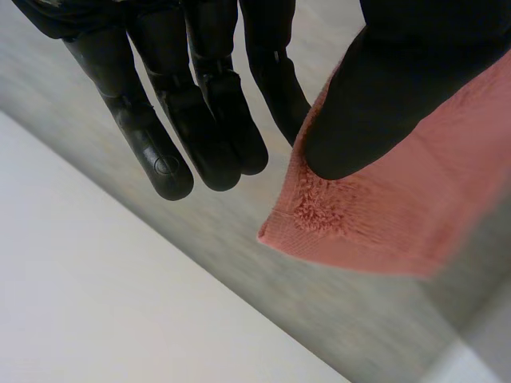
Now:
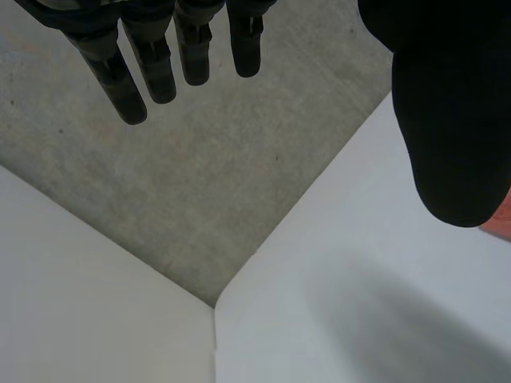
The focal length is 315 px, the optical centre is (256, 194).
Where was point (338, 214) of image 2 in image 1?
out of view
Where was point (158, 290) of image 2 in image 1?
out of view
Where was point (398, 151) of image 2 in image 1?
out of view
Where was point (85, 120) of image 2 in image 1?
[238, 183]
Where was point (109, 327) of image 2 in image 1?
out of view
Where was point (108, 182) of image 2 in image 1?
[263, 249]
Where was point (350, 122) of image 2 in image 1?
out of view
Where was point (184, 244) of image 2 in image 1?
[354, 326]
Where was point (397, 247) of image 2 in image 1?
out of view
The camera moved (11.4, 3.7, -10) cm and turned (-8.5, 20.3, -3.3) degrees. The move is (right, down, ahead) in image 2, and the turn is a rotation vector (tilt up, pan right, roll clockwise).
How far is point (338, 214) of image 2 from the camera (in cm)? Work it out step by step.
Match in image 1: out of view, so can't triangulate
Depth ≈ 52.2 cm
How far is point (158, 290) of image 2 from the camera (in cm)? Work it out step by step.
Match in image 1: out of view, so can't triangulate
Depth ≈ 61.5 cm
